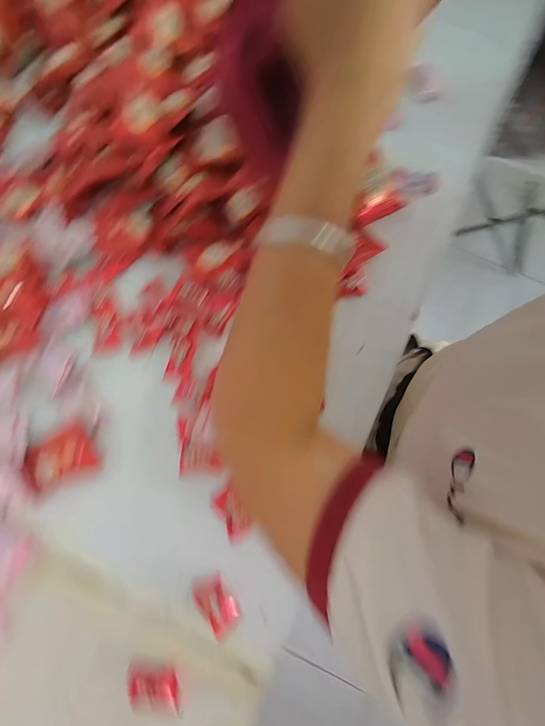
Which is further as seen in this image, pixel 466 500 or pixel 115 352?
pixel 115 352

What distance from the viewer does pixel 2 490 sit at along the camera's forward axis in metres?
0.309

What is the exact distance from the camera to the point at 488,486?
189mm

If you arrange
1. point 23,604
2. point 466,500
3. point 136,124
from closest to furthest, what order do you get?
point 466,500
point 23,604
point 136,124

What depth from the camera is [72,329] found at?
342 millimetres

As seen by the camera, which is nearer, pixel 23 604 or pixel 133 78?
pixel 23 604

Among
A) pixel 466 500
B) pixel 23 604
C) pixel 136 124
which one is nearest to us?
pixel 466 500

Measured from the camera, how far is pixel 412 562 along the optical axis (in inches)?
5.47

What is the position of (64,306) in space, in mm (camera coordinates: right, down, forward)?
(-214, -59, 344)

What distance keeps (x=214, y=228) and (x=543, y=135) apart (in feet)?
2.506

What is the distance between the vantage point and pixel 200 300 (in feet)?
1.126

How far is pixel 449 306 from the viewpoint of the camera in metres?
0.993

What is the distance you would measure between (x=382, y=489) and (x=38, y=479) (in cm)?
31.2

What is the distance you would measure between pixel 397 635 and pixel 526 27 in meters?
0.628

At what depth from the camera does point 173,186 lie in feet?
1.207

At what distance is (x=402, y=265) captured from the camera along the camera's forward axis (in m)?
0.370

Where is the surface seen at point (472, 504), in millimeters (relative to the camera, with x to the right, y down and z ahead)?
(113, 79, 190)

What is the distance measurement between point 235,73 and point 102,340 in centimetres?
26.2

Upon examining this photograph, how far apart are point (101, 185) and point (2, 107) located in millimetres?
168

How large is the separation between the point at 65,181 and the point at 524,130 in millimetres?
842

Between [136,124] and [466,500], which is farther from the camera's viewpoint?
[136,124]

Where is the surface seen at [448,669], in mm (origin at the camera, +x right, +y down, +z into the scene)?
(64, 110, 123)

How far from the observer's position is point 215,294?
1.130 feet
